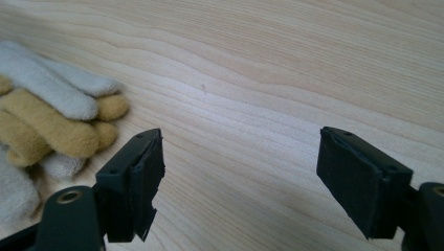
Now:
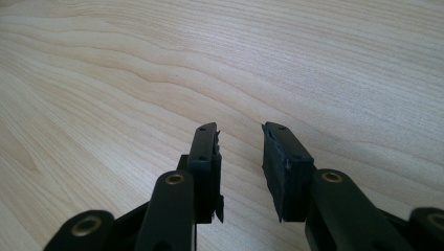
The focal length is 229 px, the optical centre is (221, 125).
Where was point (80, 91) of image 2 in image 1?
[50, 54]
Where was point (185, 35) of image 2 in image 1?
[155, 18]
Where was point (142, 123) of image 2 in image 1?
[107, 76]
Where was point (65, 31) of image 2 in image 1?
[46, 12]
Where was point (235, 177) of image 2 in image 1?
[182, 111]
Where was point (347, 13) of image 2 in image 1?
[273, 10]
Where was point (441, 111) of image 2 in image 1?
[329, 65]
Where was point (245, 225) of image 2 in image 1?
[186, 146]
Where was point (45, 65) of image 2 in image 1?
[18, 34]
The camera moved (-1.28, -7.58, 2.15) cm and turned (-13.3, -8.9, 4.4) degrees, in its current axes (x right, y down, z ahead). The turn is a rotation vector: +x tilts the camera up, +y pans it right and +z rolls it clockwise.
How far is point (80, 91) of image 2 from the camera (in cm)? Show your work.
Match in image 1: (50, 54)
Lens distortion: small
With the camera's turn undone = (50, 54) rotated by (13.3, 8.9, -4.4) degrees = (81, 14)
Shift in y = 14 - 91 = -77 px
Pixels from centre = 14 - 125 = -111 px
Depth = (focal length * move down - pixels from centre * move ahead) / shift = (229 * (-7.58) - (-111) * 2.15) / (-77) = (-1735.82 - (-238.65)) / (-77) = -1497.17 / (-77) = 19.4 cm
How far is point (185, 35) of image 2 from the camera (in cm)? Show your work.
Match in image 1: (155, 18)
Lens distortion: small
With the camera's turn undone = (155, 18) rotated by (13.3, 8.9, -4.4) degrees = (175, -45)
Shift in y = -45 - 35 = -80 px
Pixels from centre = -45 - 125 = -170 px
Depth = (focal length * move down - pixels from centre * move ahead) / shift = (229 * (-7.58) - (-170) * 2.15) / (-80) = (-1735.82 - (-365.5)) / (-80) = -1370.32 / (-80) = 17.1 cm
